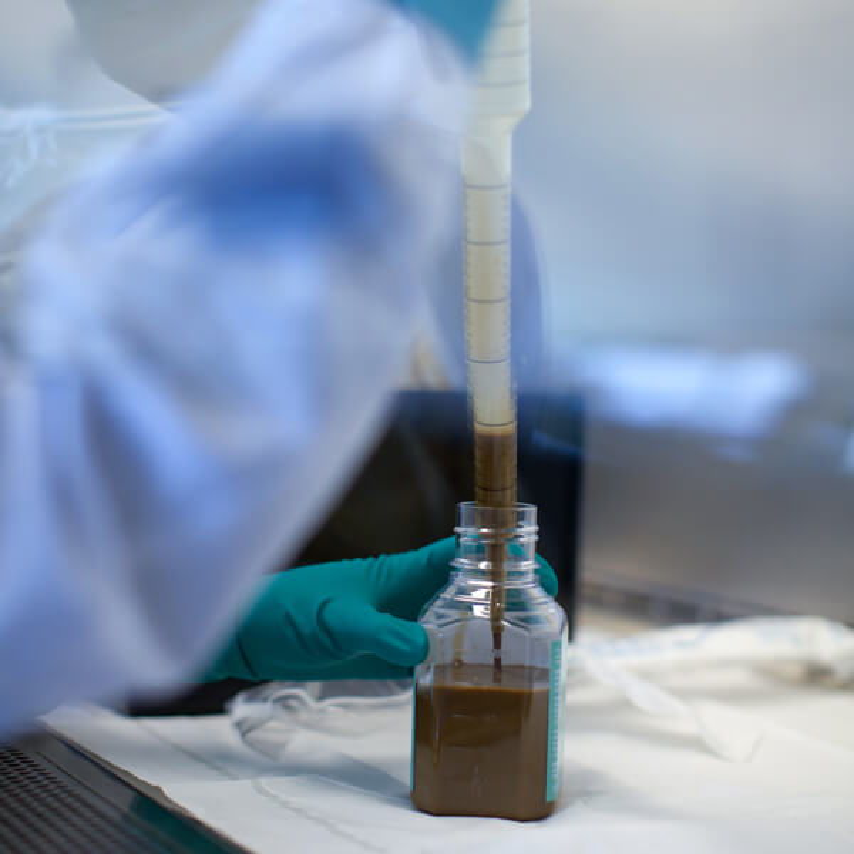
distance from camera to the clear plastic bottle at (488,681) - 57.5cm
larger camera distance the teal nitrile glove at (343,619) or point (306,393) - the teal nitrile glove at (343,619)
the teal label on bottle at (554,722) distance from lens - 58.7cm
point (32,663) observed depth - 46.0cm
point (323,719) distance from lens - 74.2cm
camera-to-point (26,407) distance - 45.6cm
